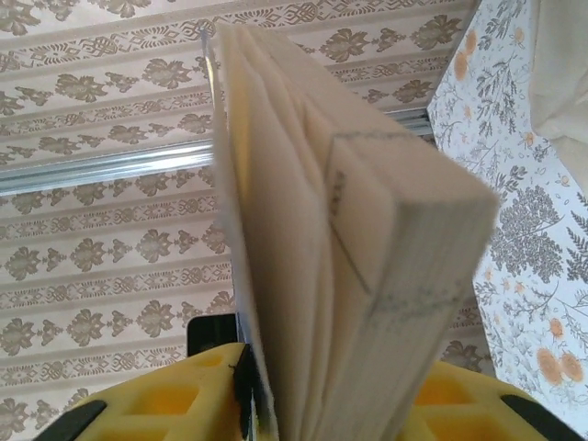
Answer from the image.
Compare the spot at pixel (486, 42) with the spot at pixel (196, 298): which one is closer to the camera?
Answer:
It looks like the spot at pixel (486, 42) is nearer.
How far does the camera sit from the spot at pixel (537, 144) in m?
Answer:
Estimated at 0.372 m.
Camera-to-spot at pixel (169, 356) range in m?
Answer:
0.651 m, roughly.
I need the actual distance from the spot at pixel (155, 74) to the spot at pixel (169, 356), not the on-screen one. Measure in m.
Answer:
Somewhere around 0.481 m.
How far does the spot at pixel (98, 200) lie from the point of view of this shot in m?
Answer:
Close to 0.751 m.
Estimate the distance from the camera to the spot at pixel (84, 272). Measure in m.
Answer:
It's roughly 0.712 m from the lens.
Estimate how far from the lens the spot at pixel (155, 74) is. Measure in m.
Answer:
Somewhere near 0.537 m.
